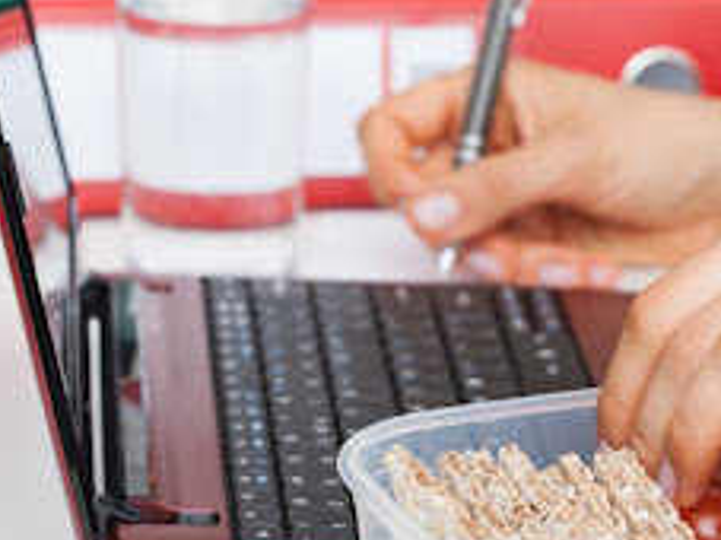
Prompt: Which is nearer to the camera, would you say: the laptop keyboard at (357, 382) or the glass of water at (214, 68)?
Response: the laptop keyboard

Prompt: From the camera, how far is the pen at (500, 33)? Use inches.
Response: 46.4 in

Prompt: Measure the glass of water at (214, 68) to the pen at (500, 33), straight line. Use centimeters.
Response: 10.4 cm

